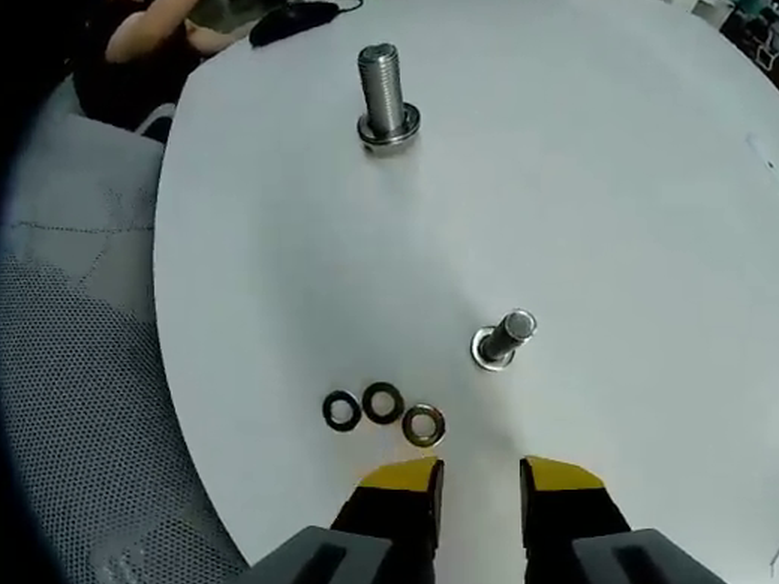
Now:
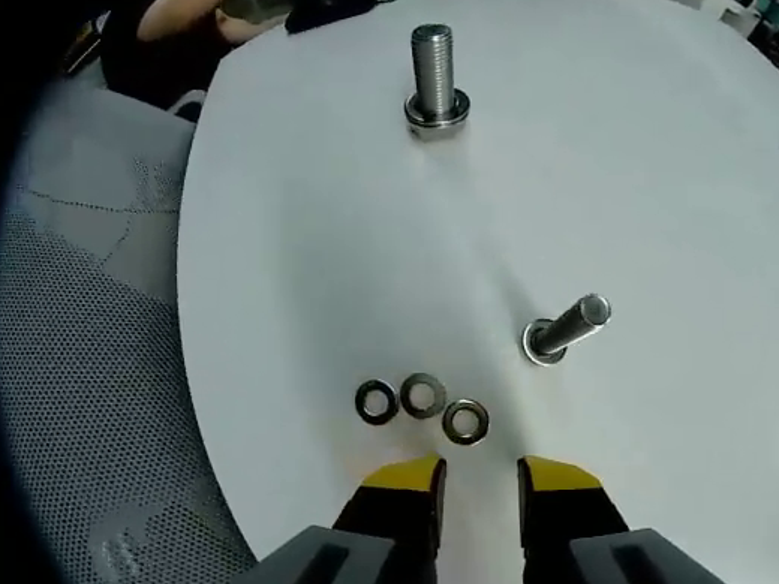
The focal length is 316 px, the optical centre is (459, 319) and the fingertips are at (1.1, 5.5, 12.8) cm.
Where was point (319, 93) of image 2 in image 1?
[279, 109]
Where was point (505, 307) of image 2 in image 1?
[457, 317]
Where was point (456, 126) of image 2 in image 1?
[407, 141]
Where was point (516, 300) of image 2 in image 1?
[467, 309]
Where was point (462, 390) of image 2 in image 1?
[419, 396]
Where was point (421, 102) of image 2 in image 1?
[372, 120]
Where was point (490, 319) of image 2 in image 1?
[442, 329]
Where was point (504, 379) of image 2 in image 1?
[457, 384]
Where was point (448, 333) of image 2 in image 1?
[403, 344]
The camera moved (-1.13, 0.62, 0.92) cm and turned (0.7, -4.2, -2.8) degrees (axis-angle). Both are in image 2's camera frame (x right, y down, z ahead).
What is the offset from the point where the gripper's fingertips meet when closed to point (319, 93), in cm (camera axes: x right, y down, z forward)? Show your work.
In image 1: (279, 109)
Lens distortion: significant, but it mostly cancels in the depth
Corrected for the turn = (279, 109) rotated by (-0.7, 4.2, 2.8) degrees = (320, 114)
Parallax in y = 114 − 93 = 21 px
Pixels from centre = 114 − 319 = -205 px
Depth = (focal length × move down − pixels from centre × move ahead) ÷ parallax = (316 × 0.62 − (-205) × 0.92) ÷ 21 = (195.92 − (-188.6)) ÷ 21 = 384.52 ÷ 21 = 18.3 cm
Right of the camera ≈ -11.0 cm
Down from the camera ≈ -17.8 cm
From the fingertips = (right, down, depth) − fingertips = (-11.0, -17.8, 18.3) − (1.1, 5.5, 12.8) = (-12.1, -23.3, 5.5) cm
If I closed now, would that point be between the fingertips? no
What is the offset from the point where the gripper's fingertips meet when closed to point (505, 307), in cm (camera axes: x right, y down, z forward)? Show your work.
In image 1: (457, 317)
Lens distortion: small
Corrected for the turn = (457, 317) rotated by (-0.7, 4.2, 2.8) degrees = (480, 321)
Parallax in x = 480 − 505 = -25 px
Pixels from centre = 480 − 459 = 21 px
Depth = (focal length × move right − pixels from centre × move ahead) ÷ parallax = (316 × (-1.13) − 21 × 0.92) ÷ (-25) = (-357.08 − 19.32) ÷ (-25) = -376.4 ÷ (-25) = 15.1 cm
Right of the camera = (x − centre x) × depth ÷ focal length = (505 − 459) × 15.1 ÷ 316 = 2.2 cm
Down from the camera = (y − centre y) × depth ÷ focal length = (307 − 319) × 15.1 ÷ 316 = -0.6 cm
From the fingertips = (right, down, depth) − fingertips = (2.2, -0.6, 15.1) − (1.1, 5.5, 12.8) = (1.1, -6.1, 2.3) cm
If I closed now, would that point be between the fingertips? no
